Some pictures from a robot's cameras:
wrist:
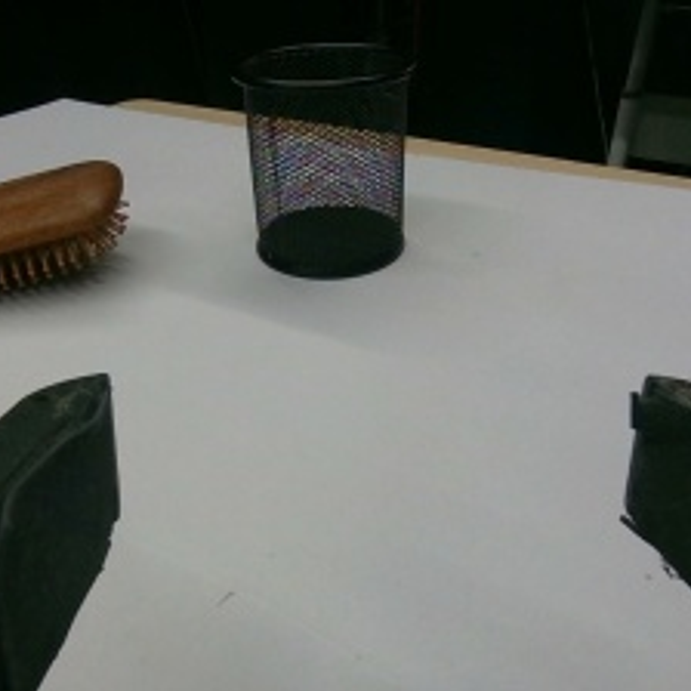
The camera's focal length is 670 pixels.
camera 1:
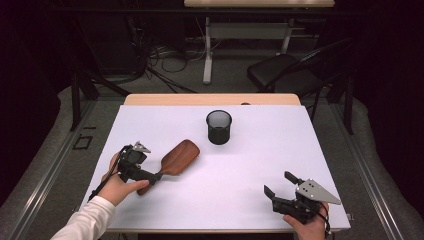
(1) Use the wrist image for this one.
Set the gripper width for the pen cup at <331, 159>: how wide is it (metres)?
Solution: I'd say 0.07 m.
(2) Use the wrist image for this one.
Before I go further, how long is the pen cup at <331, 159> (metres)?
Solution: Roughly 0.12 m.
